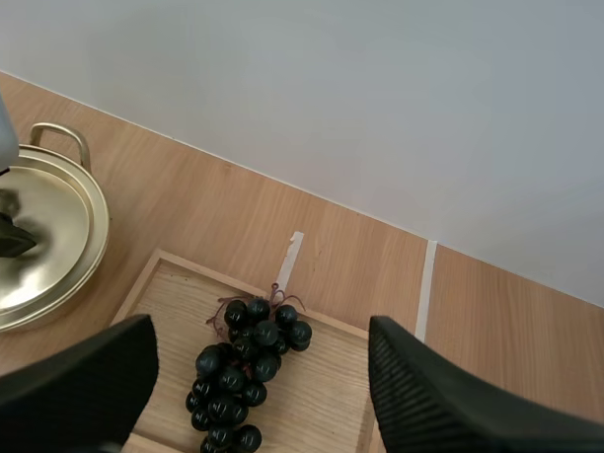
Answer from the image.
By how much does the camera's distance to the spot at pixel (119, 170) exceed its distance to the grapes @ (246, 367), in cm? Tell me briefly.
Something like 12.1 cm.

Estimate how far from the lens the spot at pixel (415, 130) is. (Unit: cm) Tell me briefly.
About 35.6 cm from the camera.

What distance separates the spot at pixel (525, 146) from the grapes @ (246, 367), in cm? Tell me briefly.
Just about 30.8 cm.

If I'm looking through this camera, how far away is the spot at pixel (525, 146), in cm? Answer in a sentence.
The depth is 33.3 cm.

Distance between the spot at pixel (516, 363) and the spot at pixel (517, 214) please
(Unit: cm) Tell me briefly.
Best guess: 17.2 cm.

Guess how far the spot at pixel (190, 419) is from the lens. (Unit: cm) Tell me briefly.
30.5 cm from the camera.

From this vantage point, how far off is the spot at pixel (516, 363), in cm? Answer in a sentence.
The depth is 42.9 cm.

